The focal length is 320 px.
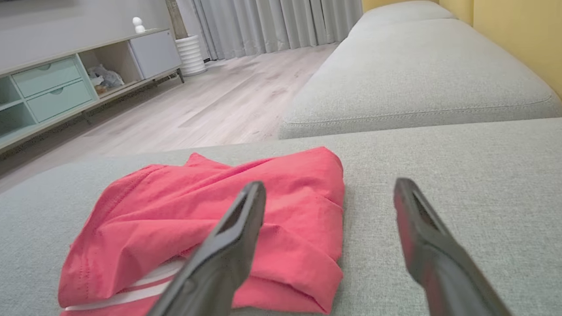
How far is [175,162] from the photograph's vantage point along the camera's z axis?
49.0cm

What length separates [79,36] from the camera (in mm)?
2588

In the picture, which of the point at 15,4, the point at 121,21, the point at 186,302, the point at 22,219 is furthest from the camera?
the point at 121,21

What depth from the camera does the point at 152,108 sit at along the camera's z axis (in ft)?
8.250

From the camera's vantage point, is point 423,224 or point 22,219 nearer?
point 423,224

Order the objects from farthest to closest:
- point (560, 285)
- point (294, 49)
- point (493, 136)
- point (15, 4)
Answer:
1. point (294, 49)
2. point (15, 4)
3. point (493, 136)
4. point (560, 285)

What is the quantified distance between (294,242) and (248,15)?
12.804ft

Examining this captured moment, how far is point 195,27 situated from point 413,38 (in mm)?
3448

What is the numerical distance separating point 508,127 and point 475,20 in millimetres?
1153

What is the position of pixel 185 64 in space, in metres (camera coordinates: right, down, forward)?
(-0.930, -0.918, 3.339)

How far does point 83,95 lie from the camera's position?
224.4cm

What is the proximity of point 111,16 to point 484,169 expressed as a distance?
3241 mm

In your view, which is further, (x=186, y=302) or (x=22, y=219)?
(x=22, y=219)

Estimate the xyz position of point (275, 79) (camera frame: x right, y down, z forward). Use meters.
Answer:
(-0.037, -0.593, 2.486)

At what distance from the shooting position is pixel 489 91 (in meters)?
0.529

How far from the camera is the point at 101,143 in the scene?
78.78 inches

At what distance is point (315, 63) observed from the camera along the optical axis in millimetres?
2719

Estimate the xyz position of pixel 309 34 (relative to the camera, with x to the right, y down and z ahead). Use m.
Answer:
(0.320, -1.370, 3.588)

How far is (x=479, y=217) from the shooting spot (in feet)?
0.742

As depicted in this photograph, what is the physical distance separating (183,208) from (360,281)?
0.149 meters

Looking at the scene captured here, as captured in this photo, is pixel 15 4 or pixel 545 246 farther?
pixel 15 4

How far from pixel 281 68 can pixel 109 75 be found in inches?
52.41

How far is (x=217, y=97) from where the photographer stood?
7.751 ft
